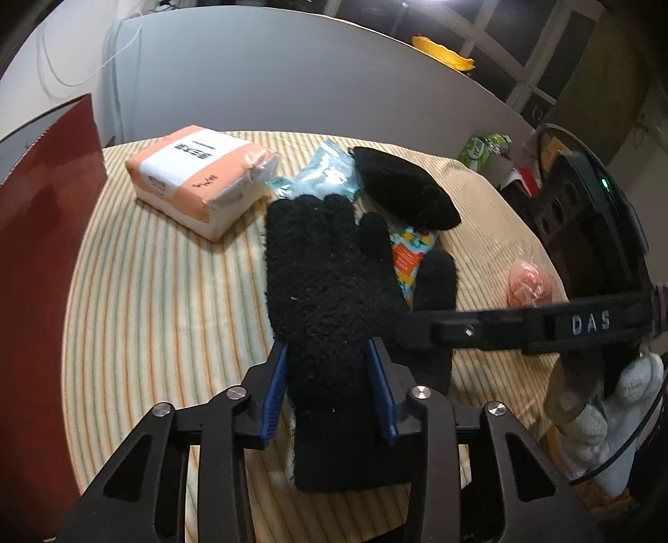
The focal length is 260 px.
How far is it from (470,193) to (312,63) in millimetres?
473

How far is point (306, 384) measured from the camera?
107mm

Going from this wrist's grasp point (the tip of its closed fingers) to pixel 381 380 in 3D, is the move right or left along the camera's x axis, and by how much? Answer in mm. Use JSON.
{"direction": "right", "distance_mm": 19}

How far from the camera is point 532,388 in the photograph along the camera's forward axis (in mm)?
173

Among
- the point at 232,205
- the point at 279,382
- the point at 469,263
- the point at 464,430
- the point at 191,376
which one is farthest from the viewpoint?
the point at 469,263

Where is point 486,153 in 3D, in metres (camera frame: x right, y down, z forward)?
(0.553, -0.440, 0.707)

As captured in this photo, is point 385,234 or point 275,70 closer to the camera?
point 385,234

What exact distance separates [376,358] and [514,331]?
0.06m

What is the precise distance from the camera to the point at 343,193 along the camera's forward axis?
22.2 cm

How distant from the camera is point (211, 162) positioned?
0.15 meters

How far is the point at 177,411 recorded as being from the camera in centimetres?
6.8

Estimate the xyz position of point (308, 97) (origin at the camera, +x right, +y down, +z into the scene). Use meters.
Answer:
(-0.055, -0.458, 0.534)

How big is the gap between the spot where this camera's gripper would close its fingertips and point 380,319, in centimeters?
3.0

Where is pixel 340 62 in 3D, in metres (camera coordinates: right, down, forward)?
(0.024, -0.530, 0.465)

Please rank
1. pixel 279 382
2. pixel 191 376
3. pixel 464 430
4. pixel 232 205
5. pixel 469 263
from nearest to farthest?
pixel 464 430
pixel 279 382
pixel 191 376
pixel 232 205
pixel 469 263

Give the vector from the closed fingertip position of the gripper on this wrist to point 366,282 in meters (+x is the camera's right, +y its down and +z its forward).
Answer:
(0.021, -0.032, 0.013)

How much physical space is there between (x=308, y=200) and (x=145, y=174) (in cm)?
12.7

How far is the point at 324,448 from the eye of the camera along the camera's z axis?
96mm

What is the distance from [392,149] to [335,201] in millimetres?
238

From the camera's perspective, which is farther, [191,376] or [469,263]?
[469,263]

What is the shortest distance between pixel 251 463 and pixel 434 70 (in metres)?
0.87

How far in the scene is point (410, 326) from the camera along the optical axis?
0.12 metres

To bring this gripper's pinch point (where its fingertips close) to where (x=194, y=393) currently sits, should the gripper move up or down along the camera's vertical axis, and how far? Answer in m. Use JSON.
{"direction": "down", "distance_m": 0.027}

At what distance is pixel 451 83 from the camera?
0.55 meters

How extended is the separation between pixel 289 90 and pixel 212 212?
0.55 metres

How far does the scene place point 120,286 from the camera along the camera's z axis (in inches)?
5.18

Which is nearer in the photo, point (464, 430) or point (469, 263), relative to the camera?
point (464, 430)
